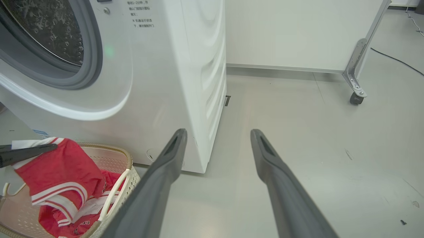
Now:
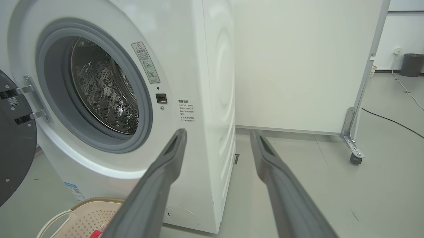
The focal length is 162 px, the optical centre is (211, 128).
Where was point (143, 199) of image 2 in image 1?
on the gripper
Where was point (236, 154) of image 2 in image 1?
[227, 95]
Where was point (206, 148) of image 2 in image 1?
[178, 72]
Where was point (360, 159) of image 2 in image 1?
[361, 98]
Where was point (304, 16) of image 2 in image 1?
out of view
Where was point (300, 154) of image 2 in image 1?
[297, 95]
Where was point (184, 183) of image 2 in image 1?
[159, 122]
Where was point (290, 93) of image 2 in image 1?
[294, 17]
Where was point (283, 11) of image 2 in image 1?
out of view
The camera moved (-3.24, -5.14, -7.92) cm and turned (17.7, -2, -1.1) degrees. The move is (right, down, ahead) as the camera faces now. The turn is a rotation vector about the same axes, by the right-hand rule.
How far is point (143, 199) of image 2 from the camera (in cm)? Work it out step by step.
In image 1: it moves with the camera, so can't triangulate
Estimated depth ~ 6.4 cm
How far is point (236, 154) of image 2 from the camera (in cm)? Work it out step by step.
In image 1: (227, 95)
Lens distortion: small
Corrected for the turn = (227, 95) rotated by (-17.7, 2, 1.1) degrees = (233, 146)
Parallax in y = 146 - 154 = -8 px, too small to triangulate
Estimated depth ~ 91.3 cm
